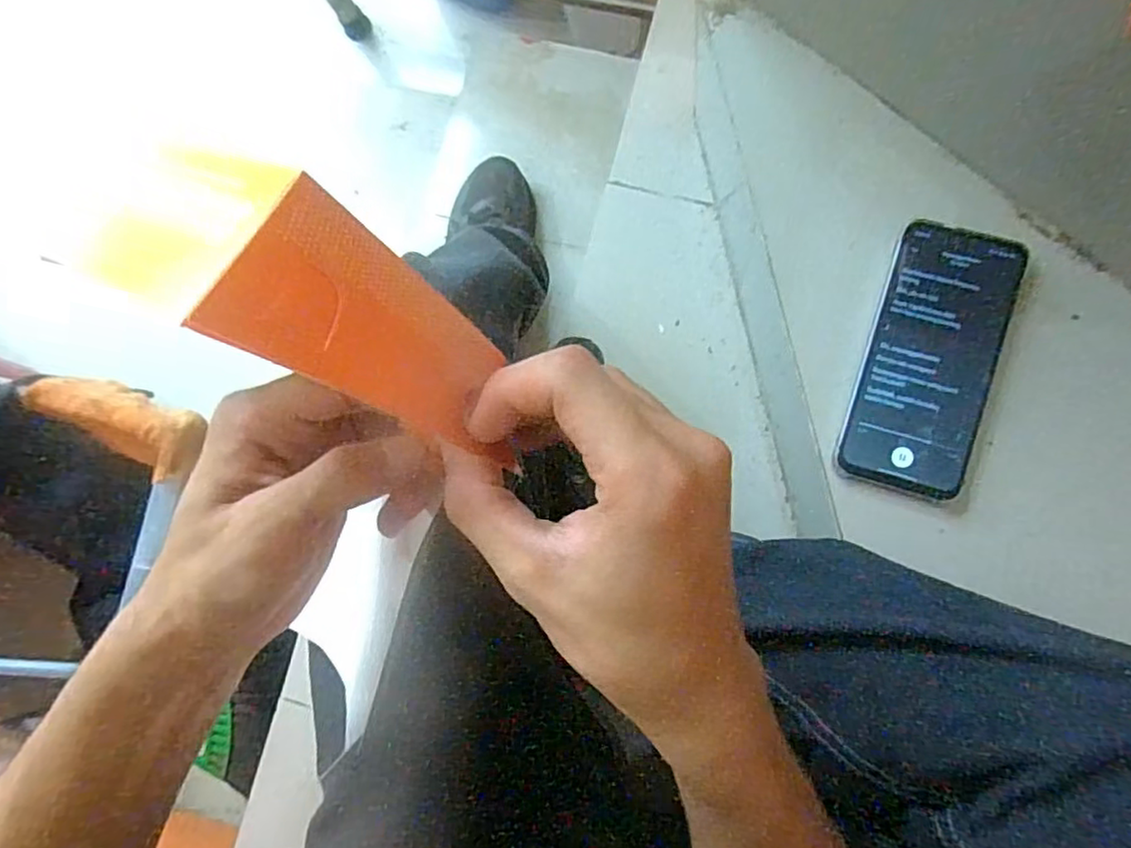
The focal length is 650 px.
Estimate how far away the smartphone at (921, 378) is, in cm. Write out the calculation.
Edge pixels: (970, 230), (892, 489)
Actual size across the view ~ 16.3 cm
Size in pixels = sqrt((970 - 892)**2 + (489 - 230)**2) = 270 px
Distance from the camera = focal length * actual size / size in pixels = 650 * 16.3 / 270 = 39.2 cm
